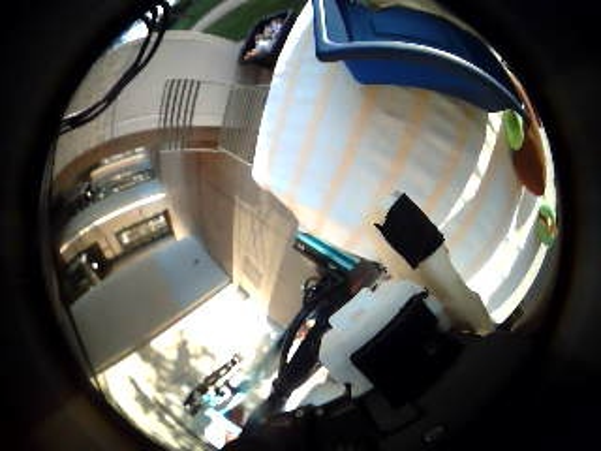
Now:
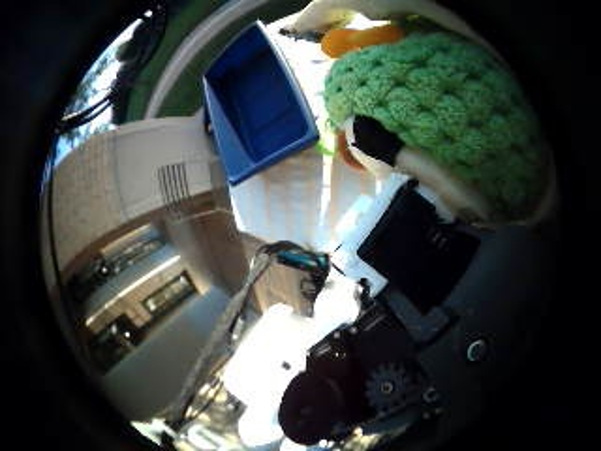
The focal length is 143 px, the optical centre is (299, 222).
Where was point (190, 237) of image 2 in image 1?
[180, 176]
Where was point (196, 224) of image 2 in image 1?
[191, 164]
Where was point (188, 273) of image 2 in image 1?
[169, 213]
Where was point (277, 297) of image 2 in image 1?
[253, 268]
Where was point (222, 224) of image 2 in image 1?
[220, 171]
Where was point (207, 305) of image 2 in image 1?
[180, 252]
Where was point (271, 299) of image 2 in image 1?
[246, 268]
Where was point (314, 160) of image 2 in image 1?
[475, 125]
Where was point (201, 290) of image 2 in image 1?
[178, 234]
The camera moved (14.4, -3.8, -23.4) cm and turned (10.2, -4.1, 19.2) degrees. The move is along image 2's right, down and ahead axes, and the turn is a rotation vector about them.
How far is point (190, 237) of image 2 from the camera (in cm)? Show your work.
Match in image 1: (180, 176)
Lens distortion: too large to triangulate
Depth by eye: about 306.5 cm
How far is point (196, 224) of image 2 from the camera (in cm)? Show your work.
Match in image 1: (191, 164)
Lens distortion: too large to triangulate
Depth by eye: about 273.4 cm
